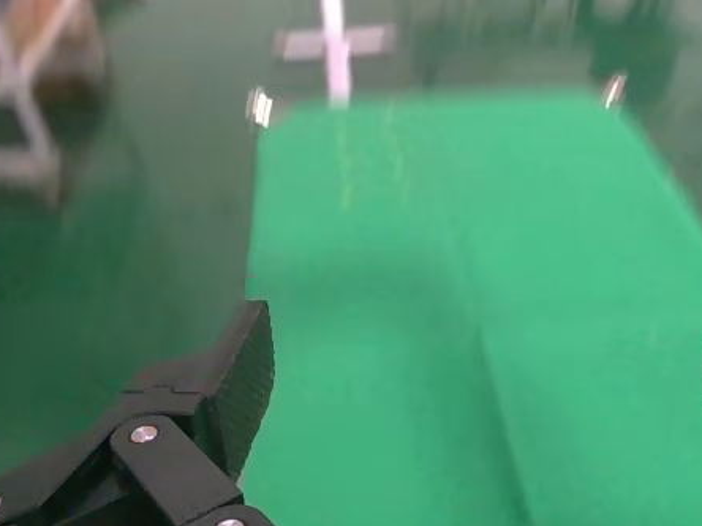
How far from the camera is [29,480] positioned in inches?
3.86

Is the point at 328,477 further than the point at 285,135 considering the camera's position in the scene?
No

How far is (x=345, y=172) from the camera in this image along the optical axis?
987 mm

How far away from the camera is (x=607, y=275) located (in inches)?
29.61

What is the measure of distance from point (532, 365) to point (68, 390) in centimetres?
109.4

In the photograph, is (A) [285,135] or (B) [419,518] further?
(A) [285,135]

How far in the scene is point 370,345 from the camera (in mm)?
731

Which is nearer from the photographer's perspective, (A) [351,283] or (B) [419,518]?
(B) [419,518]

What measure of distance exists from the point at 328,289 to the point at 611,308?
1.048ft

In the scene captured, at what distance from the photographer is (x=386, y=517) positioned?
1.897 ft

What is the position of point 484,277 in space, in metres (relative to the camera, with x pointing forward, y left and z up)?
(0.782, -0.155, -0.017)

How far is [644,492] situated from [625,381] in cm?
12.1

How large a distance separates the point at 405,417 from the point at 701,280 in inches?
14.47

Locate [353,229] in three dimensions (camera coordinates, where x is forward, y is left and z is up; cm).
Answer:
(88.8, -0.6, 4.2)

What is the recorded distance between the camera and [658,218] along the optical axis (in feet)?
2.66

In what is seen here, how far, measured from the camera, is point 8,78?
6.822ft

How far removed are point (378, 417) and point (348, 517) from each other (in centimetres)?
10.4

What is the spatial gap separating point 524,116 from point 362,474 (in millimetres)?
639

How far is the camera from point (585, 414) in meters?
0.62

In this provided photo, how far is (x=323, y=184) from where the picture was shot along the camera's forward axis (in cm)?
97.2

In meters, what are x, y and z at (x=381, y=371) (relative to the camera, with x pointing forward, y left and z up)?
(0.701, -0.033, -0.111)
